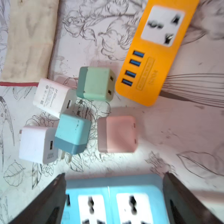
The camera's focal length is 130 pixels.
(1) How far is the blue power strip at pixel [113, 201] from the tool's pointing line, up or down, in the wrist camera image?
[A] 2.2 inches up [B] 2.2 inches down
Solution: [B]
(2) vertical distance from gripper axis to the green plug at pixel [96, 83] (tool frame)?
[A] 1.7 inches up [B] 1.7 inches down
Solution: [A]
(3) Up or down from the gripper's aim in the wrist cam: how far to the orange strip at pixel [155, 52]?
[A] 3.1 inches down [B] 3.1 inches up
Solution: [B]
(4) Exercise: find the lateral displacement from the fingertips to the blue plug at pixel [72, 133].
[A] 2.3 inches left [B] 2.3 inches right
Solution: [A]
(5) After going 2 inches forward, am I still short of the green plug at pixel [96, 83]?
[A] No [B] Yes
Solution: [B]
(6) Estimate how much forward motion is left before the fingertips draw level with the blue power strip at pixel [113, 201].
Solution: 0.7 inches
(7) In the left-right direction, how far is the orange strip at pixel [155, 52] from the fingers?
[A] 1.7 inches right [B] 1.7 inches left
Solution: [A]
